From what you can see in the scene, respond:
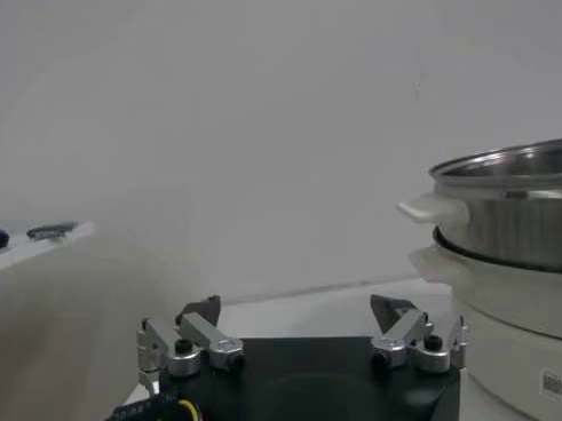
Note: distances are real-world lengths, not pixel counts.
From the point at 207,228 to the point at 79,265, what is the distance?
265 millimetres

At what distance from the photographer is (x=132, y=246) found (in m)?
0.70

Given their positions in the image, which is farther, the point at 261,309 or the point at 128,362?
the point at 128,362

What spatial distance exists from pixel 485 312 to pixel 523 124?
0.44m

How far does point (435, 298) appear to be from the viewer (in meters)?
0.59

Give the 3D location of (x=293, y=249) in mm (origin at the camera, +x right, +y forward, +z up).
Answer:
(23, 693, -73)

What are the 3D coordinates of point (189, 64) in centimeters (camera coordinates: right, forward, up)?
(-15.5, 63.3, 24.5)

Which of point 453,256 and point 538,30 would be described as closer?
point 453,256

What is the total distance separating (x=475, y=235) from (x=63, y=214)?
2.228 ft

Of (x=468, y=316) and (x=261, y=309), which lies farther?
(x=261, y=309)

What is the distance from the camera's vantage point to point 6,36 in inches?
24.84

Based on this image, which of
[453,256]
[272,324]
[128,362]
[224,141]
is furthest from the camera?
[128,362]

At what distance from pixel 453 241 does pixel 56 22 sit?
0.70 metres

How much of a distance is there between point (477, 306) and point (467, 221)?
8.1 cm

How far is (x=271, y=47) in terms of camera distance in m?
0.62

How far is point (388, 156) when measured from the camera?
65.2 cm

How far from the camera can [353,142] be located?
0.65m

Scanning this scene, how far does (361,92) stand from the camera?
0.63 meters

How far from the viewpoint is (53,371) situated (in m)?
0.77

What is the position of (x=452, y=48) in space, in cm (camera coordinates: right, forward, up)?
(27.9, 61.3, 26.3)

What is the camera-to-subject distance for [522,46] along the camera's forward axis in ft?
1.99

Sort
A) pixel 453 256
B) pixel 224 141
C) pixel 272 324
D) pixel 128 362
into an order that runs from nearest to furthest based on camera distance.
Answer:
1. pixel 453 256
2. pixel 272 324
3. pixel 224 141
4. pixel 128 362

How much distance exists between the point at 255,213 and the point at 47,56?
447 millimetres
